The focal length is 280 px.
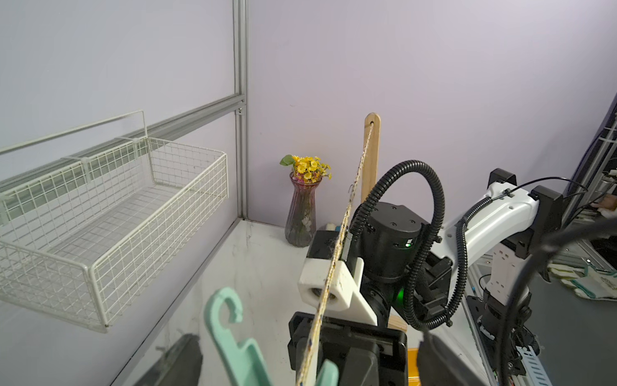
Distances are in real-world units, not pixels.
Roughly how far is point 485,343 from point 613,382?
0.871 ft

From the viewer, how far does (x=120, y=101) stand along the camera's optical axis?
44.3 cm

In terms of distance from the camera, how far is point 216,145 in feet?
2.550

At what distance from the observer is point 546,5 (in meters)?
0.650

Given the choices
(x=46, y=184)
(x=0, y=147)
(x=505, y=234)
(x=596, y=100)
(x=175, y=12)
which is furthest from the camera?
(x=596, y=100)

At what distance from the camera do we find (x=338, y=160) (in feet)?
2.937

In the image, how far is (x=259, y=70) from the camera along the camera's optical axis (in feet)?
2.696

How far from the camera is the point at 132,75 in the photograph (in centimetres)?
45.8

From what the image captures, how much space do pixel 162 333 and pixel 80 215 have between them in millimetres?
331

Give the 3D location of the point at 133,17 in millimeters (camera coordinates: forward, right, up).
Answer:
(443, -274, 257)

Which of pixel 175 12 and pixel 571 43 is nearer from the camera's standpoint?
pixel 175 12

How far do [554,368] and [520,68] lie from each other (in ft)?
2.218

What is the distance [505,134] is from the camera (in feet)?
2.560

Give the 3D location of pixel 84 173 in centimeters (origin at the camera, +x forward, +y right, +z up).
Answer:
(38.3, -30.1, 2.4)

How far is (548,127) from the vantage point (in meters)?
0.754

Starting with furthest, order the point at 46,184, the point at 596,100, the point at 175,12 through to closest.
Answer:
the point at 596,100 → the point at 175,12 → the point at 46,184

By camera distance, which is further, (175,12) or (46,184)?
(175,12)

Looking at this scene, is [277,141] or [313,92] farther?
[277,141]

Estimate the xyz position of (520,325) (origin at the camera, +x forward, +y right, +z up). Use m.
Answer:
(0.603, 0.461, -0.269)

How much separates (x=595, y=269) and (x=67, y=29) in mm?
1435

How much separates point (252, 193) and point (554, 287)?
997 mm

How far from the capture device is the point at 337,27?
742 mm

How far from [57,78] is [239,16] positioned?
0.528 meters
